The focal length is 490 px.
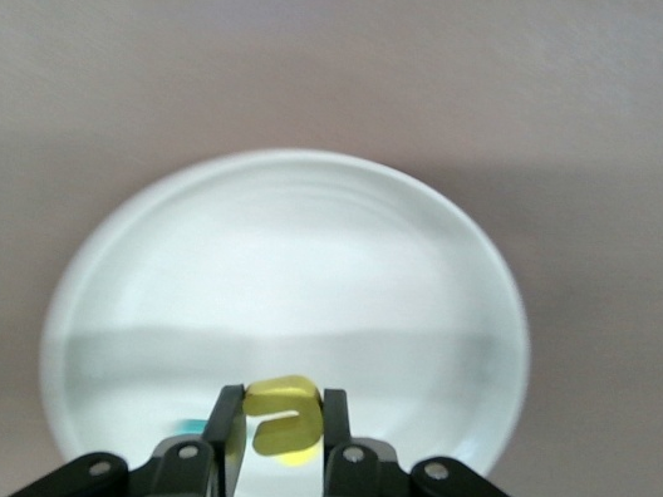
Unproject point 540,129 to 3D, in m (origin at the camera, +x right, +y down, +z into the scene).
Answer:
(0.089, -0.051, 0.208)

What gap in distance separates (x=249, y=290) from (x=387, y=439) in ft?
0.337

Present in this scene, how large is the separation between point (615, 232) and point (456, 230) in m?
0.087

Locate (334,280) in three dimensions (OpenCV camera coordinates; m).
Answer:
(0.001, 0.014, 0.214)

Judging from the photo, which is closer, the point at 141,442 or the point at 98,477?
the point at 98,477

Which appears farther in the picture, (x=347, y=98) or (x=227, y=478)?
(x=347, y=98)

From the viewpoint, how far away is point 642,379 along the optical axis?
0.824 ft

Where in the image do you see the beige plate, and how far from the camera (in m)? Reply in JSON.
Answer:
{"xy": [290, 252], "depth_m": 0.208}

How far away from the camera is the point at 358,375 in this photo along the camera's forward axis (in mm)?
229

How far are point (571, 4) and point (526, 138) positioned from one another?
55 mm

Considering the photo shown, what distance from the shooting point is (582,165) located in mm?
215

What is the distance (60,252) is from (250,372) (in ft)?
0.318

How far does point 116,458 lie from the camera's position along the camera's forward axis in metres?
0.115

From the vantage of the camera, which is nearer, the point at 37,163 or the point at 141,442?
the point at 37,163

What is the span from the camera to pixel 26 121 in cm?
18.5

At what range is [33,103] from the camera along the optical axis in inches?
7.22

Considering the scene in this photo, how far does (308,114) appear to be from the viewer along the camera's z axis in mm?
196

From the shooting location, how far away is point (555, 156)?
0.697ft
